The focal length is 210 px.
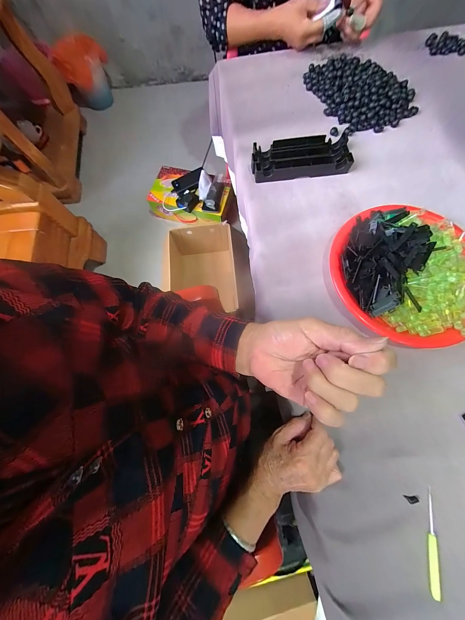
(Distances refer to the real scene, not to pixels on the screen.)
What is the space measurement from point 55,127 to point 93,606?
72.58 inches

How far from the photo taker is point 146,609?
159mm

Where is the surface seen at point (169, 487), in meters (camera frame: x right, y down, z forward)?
(-0.056, 0.159, 0.193)

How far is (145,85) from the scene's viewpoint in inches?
52.93

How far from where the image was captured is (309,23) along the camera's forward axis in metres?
0.535

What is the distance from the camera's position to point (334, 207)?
438 millimetres

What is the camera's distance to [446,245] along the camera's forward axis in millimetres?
356

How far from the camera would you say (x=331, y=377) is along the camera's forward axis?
167mm

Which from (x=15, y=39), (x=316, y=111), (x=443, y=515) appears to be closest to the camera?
(x=443, y=515)

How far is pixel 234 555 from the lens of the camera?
26.3 centimetres

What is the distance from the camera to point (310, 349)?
0.185 metres

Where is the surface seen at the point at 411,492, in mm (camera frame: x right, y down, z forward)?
(247, 251, 296)

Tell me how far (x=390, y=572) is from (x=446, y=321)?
35.1cm

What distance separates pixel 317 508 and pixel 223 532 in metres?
0.134

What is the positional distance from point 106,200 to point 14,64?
0.639 metres

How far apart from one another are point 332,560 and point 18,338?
437 millimetres

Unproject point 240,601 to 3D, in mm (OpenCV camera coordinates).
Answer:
(21, 764, 564)

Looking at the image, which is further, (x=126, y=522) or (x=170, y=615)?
(x=170, y=615)

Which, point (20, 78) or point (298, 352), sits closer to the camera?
point (298, 352)

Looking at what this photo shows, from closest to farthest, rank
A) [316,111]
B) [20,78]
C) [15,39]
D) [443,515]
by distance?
[443,515] → [316,111] → [15,39] → [20,78]

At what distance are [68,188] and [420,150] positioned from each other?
1.355m

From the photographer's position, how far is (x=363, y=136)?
0.489 meters

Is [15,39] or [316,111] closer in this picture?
[316,111]
